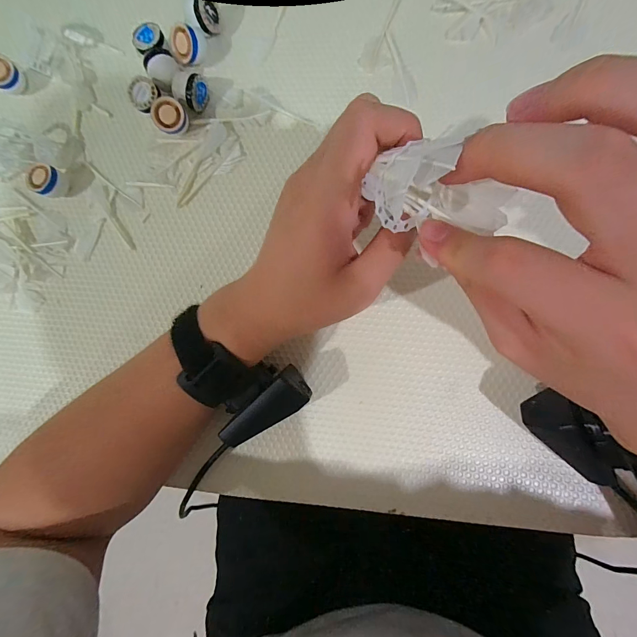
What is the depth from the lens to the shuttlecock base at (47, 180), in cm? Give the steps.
Opposite edges: (25, 180), (68, 180)
True size parallel to the image plane ≈ 3.8 cm
Apparent size = 68 - 25 = 43 px
Focal length ≈ 330 px
Depth = focal length · true size / apparent size = 330 · 3.8 / 43 = 29.2 cm
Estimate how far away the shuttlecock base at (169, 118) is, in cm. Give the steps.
Opposite edges: (150, 115), (187, 115)
True size parallel to the image plane ≈ 3.2 cm
Apparent size = 187 - 150 = 37 px
Depth = focal length · true size / apparent size = 330 · 3.2 / 37 = 28.5 cm
